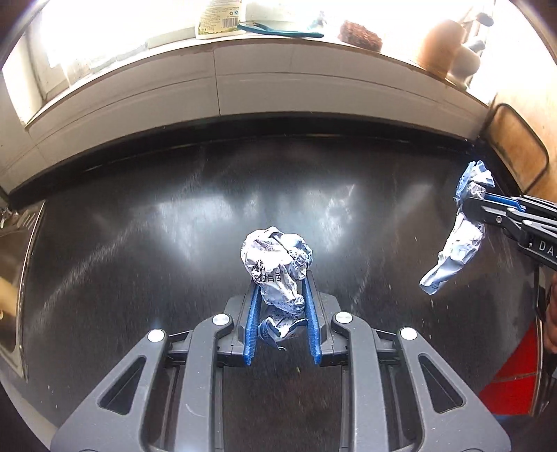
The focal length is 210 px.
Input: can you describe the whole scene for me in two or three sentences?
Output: a shiny dark countertop fills most of the view, with a light-coloured ledge behind it holding a few items and part of a metal sink at the left edge. one gripper reaches in from the bottom and another from the right, each with a crumpled silvery white and blue piece at its fingers. there's also something tan with a dark rim at the right edge and a patch of red below it.
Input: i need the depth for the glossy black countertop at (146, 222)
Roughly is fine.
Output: 10 in
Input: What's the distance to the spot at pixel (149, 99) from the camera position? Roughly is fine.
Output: 10 in
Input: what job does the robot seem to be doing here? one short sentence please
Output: it seems to be clearing crumpled wrappers off the counter.
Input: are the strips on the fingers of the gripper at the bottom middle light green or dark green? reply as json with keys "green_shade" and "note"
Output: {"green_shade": null, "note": "the strips aren't green, they're blue"}
